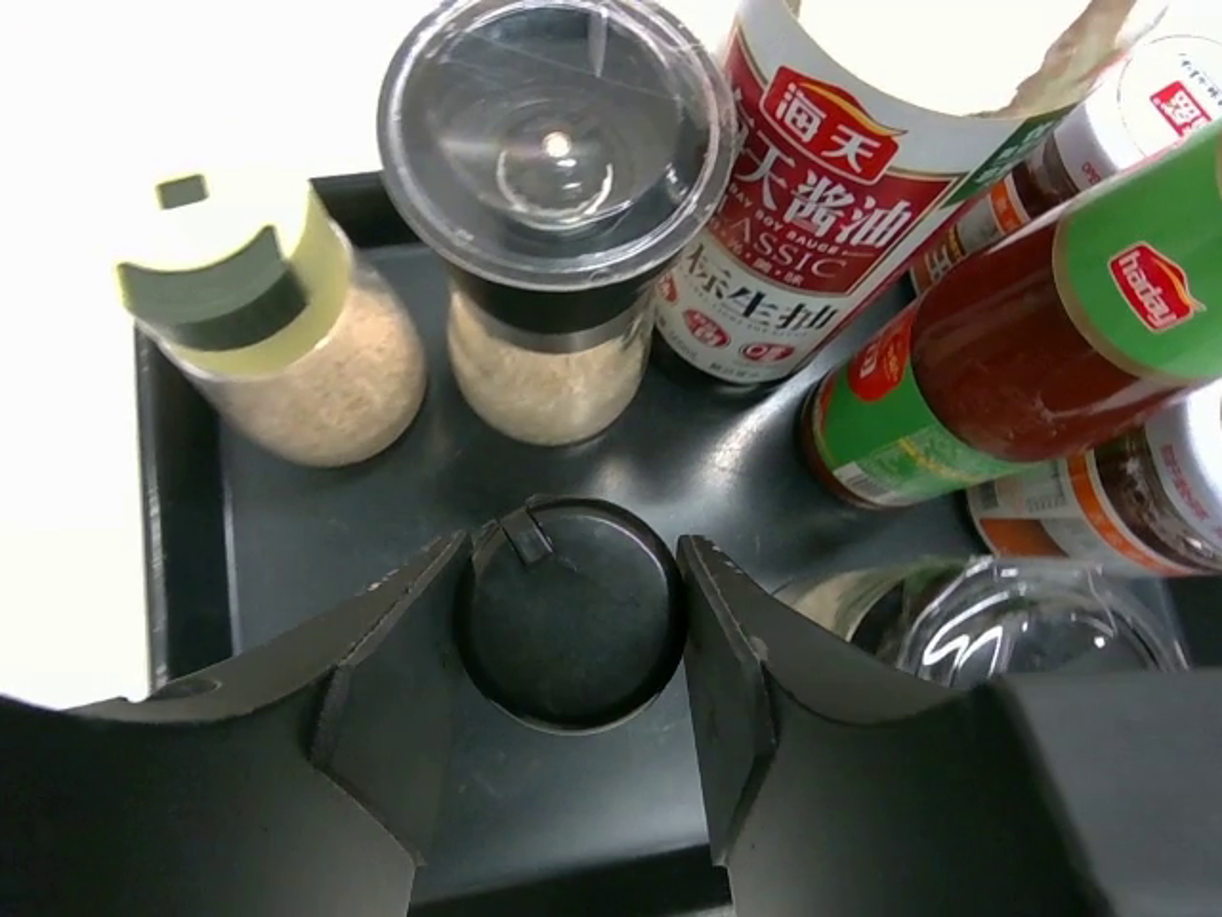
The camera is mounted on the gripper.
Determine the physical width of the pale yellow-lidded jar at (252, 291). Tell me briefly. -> 4.9 centimetres or so.
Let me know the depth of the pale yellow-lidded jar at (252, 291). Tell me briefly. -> Its depth is about 14.5 centimetres.
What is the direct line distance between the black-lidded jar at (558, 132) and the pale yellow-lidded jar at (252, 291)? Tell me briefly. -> I'd say 6.7 centimetres.
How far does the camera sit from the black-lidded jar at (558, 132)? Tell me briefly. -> About 13.1 centimetres from the camera.
